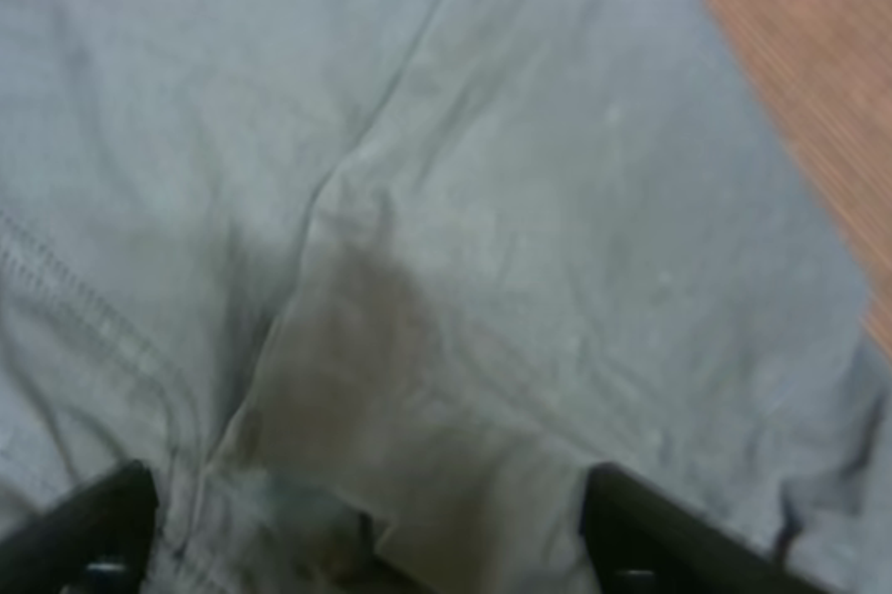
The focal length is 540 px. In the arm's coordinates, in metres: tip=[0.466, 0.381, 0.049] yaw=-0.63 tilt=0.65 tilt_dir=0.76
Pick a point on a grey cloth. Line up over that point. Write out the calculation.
Grey cloth: at (460, 183)
Where the gripper would land: (341, 461)
Error right in the picture ≈ 0.037 m
Error up in the picture ≈ 0.082 m
Picture right, in the arm's axes = (cos(yaw), sin(yaw)) = (cos(-0.63), sin(-0.63)) = (0.808, -0.589)
Picture up, in the arm's axes = (-sin(yaw), cos(yaw)) = (0.589, 0.808)
Move = error right × picture right + error up × picture up = 0.037 × (0.808, -0.589) + 0.082 × (0.589, 0.808) = (0.078, 0.044) m
Goal = tip + move = (0.466, 0.381) + (0.078, 0.044) = (0.544, 0.425) m
Length of the move = √(0.078² + 0.044²) = 0.090 m
Lined up to begin with (within 0.02 m)? 0.090 ≥ 0.02, so no
